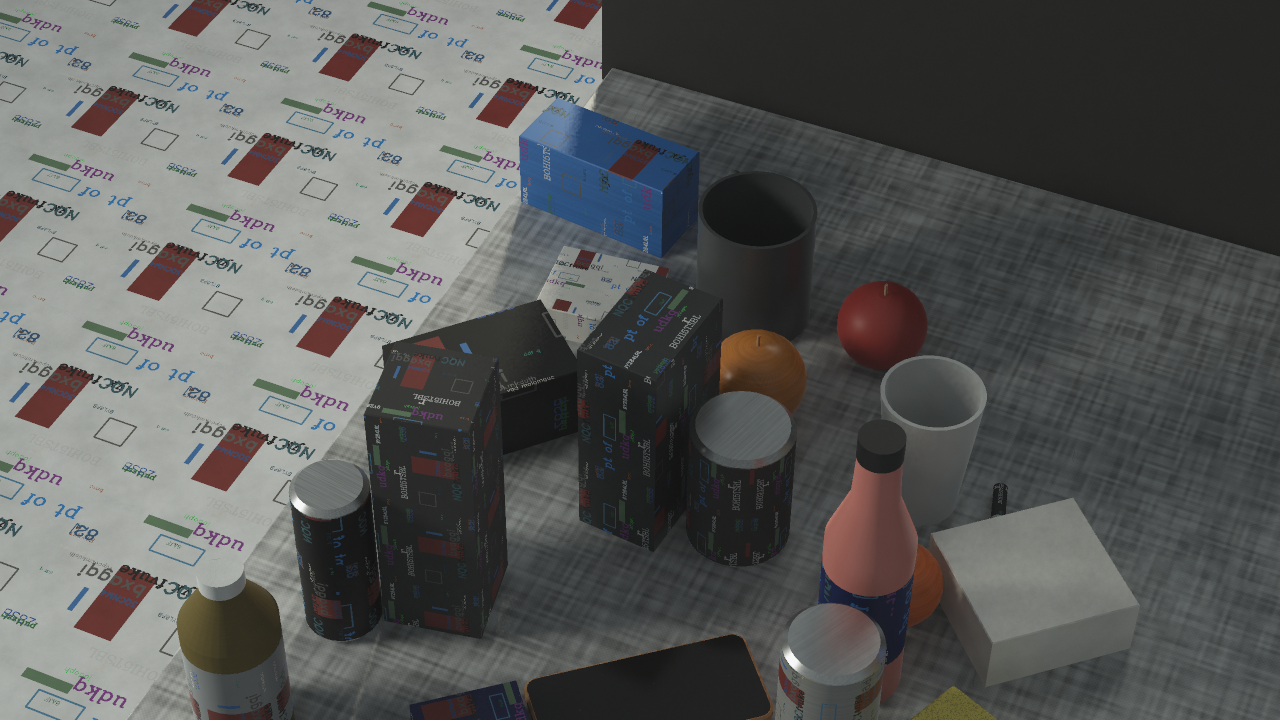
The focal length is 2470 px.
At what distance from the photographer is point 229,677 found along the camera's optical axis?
5.107 ft

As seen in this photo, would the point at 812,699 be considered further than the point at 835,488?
No

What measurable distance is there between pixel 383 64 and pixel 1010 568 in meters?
2.092

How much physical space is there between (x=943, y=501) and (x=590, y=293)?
0.330 m

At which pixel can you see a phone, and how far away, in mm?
(658,686), 1659 mm

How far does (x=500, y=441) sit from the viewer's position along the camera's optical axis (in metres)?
1.651

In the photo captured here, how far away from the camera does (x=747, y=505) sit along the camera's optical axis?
1.695m

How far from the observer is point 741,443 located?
168.0 cm

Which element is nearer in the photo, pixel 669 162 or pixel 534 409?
pixel 534 409

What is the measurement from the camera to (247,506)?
2.975m

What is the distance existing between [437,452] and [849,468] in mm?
373

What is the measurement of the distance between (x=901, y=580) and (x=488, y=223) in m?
1.839

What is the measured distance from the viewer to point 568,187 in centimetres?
198.3

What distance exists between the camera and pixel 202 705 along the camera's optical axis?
1587mm

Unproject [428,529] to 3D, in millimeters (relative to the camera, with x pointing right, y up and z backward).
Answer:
(-139, -112, -1628)

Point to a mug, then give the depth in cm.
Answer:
[758,272], 184.7 cm

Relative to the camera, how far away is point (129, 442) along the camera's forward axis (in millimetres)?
3050

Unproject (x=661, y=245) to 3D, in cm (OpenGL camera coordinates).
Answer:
(1.7, 9.1, -196.7)

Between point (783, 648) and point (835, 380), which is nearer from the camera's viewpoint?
point (783, 648)
